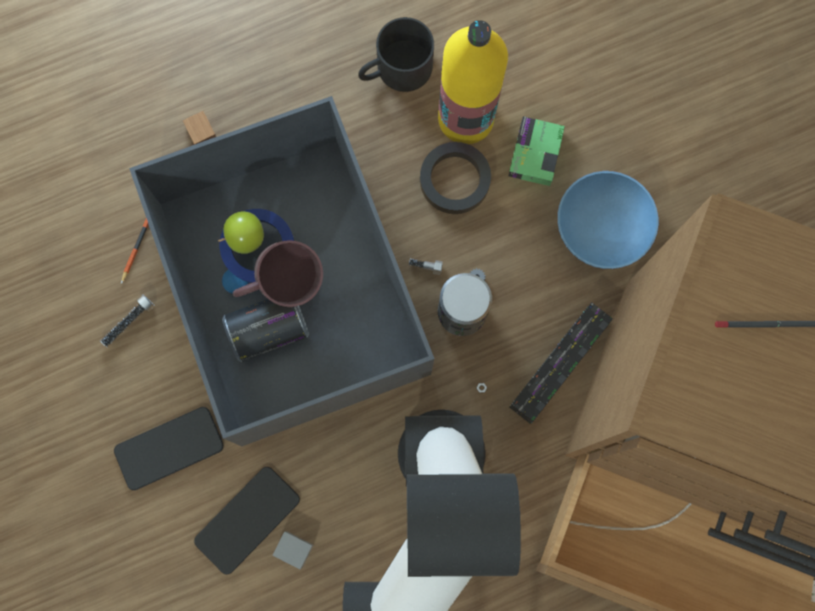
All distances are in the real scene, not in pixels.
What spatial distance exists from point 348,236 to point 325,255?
0.149ft

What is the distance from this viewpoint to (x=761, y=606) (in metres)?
1.562

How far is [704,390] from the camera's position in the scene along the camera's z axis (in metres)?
1.165

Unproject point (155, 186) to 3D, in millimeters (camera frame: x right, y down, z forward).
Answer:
(-369, -175, 1605)

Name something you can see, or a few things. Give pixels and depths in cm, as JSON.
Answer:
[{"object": "phone", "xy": [168, 448], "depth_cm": 160.7}, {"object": "block", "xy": [199, 128], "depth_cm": 168.5}]

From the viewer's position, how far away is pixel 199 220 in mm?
1679

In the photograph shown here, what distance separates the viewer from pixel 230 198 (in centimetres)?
168.6

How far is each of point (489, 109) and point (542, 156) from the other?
136 millimetres

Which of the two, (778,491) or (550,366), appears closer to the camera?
(778,491)

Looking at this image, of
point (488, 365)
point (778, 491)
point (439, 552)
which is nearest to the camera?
point (439, 552)

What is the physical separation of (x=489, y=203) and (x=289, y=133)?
32.5cm

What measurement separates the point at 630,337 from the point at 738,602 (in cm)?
45.3

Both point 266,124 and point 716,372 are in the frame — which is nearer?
point 716,372

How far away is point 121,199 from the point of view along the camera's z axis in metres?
1.688

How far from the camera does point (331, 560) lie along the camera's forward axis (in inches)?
62.43

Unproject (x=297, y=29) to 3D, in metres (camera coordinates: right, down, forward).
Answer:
(-0.175, -0.440, 1.742)

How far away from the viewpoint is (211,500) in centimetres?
160.1

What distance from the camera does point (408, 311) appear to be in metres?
1.528
